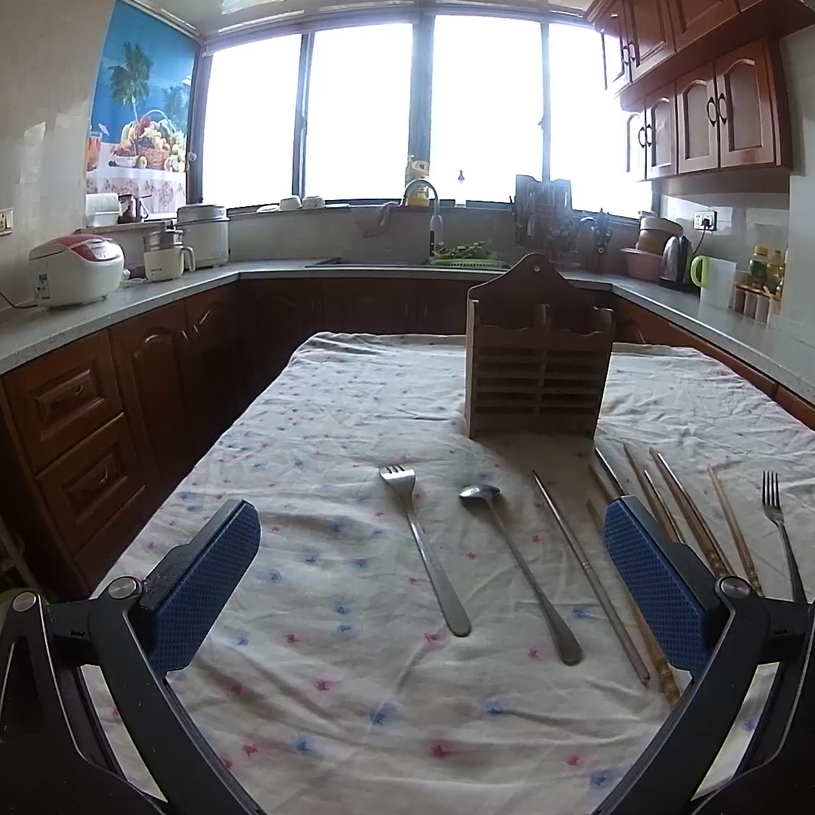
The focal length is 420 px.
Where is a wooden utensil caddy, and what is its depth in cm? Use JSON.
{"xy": [537, 343], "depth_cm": 39.0}
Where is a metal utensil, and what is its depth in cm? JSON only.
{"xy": [399, 478], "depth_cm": 33.0}
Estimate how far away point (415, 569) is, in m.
0.251
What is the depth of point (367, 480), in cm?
34.5
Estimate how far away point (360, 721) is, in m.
0.147
